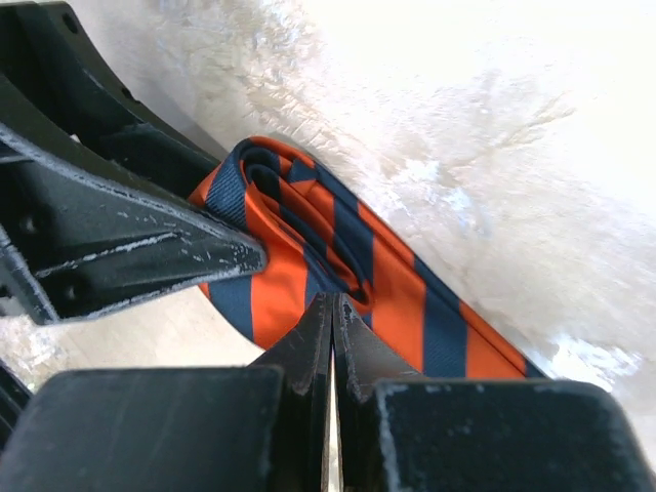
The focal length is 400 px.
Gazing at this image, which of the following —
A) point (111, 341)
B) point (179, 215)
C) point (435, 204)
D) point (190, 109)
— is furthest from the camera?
point (111, 341)

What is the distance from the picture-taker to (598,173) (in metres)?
0.14

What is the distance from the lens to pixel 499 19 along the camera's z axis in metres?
0.14

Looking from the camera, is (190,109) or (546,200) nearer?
(546,200)

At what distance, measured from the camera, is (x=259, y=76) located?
18.8cm

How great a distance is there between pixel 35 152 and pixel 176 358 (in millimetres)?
174

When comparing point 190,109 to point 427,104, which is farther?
point 190,109

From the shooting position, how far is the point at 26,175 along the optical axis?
0.13 metres

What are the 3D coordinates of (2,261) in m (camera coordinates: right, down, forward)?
(-0.110, 0.003, 0.131)

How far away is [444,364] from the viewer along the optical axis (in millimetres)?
174

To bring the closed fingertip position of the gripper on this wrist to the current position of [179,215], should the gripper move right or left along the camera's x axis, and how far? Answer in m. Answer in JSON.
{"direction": "left", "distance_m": 0.056}

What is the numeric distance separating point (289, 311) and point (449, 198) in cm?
8.4

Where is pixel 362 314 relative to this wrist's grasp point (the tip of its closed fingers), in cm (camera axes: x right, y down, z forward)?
(1.3, 1.0, 3.0)

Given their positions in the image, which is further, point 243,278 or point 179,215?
point 243,278

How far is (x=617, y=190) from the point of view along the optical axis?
14.2 cm

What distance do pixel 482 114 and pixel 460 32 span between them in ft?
0.10

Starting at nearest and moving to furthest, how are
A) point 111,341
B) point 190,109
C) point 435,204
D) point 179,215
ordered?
point 179,215
point 435,204
point 190,109
point 111,341

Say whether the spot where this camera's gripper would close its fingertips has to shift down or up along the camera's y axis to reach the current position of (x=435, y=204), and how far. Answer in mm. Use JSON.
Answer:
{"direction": "up", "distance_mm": 38}

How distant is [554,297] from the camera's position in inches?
6.27

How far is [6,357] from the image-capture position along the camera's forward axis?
358mm

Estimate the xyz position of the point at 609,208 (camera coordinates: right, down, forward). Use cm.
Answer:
(9.9, -1.6, 14.4)

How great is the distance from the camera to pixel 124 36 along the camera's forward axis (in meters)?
0.21

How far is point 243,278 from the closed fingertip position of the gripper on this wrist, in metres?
0.05

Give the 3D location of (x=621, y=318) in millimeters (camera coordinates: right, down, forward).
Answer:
(108, 25, 151)

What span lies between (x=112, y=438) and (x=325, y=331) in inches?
2.97

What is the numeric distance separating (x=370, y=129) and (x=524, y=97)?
2.38 inches

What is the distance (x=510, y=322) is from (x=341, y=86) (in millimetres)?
124
